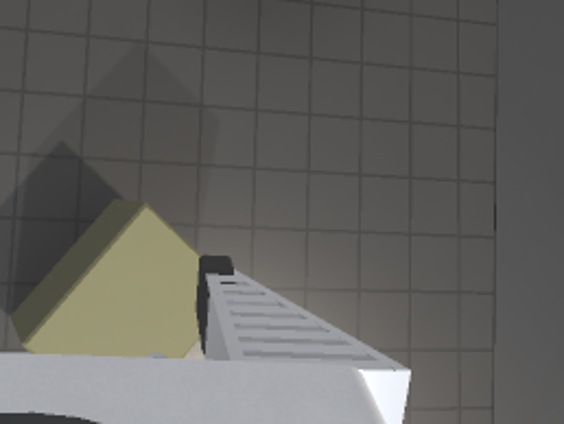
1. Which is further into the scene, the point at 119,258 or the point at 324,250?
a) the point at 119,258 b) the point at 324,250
b) the point at 324,250
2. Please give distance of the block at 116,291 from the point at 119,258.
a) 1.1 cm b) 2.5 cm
a) 1.1 cm
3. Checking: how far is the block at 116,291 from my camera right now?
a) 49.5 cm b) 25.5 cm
b) 25.5 cm
